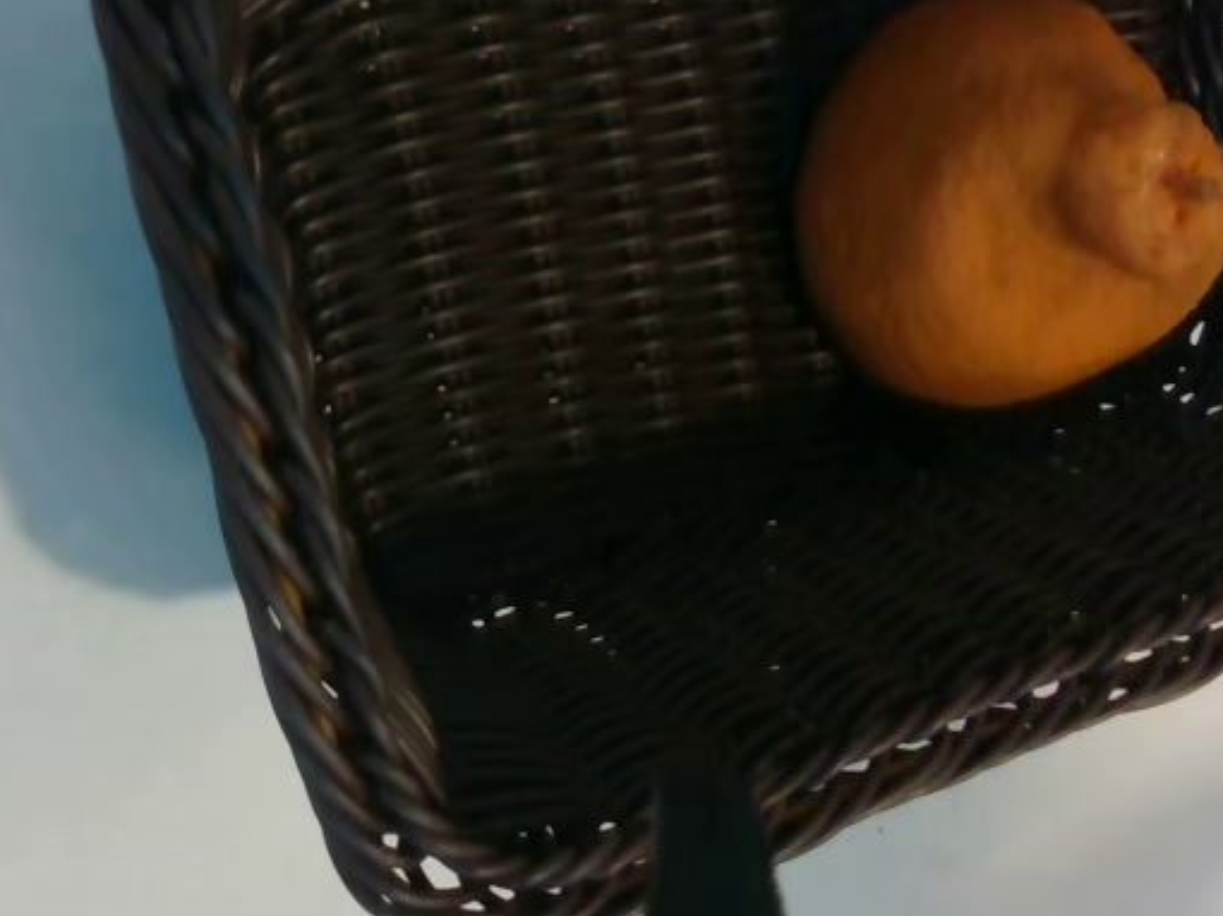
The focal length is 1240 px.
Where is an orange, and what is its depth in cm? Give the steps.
Location: (1017, 214)
Edges: (855, 61), (1138, 352)
Apparent size = √((1138 − 855)² + (352 − 61)²) = 406 px
Actual size ≈ 8.9 cm
Depth = focal length × actual size ÷ apparent size = 1240 × 8.9 ÷ 406 = 27.2 cm
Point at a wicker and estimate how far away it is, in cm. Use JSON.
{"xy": [576, 519], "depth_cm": 28.9}
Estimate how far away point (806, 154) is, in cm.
29.1
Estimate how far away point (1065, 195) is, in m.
0.253
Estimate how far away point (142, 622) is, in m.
0.276
